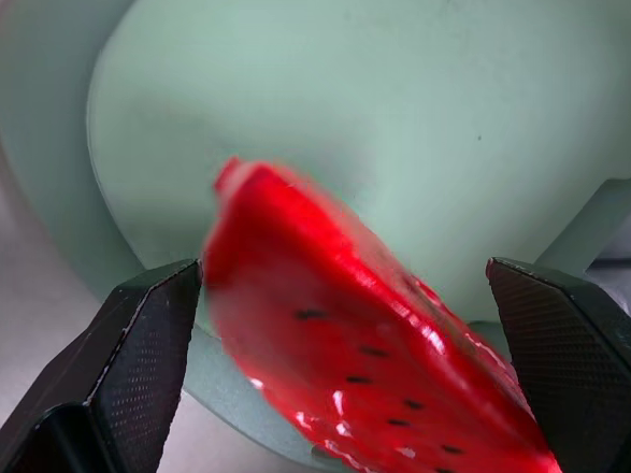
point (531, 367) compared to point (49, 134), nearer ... point (531, 367)
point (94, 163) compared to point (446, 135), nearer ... point (94, 163)
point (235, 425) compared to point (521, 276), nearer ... point (521, 276)
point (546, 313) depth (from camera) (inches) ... 3.1
